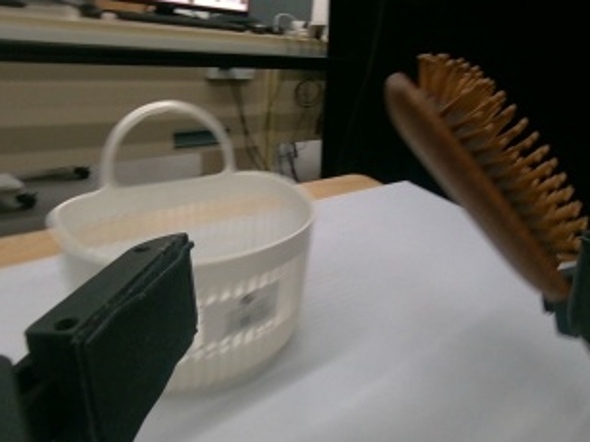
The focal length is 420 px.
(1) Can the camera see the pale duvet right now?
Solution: No.
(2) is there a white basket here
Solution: Yes.
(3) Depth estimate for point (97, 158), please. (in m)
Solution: 1.41
